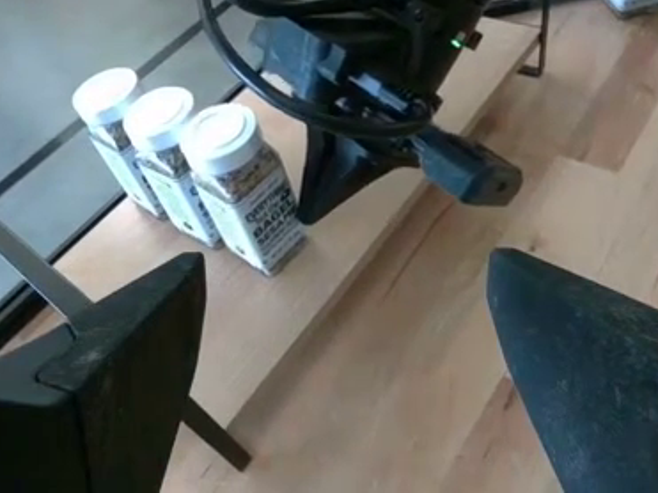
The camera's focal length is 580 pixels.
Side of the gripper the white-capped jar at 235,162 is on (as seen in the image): left
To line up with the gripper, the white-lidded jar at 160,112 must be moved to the right in this image.
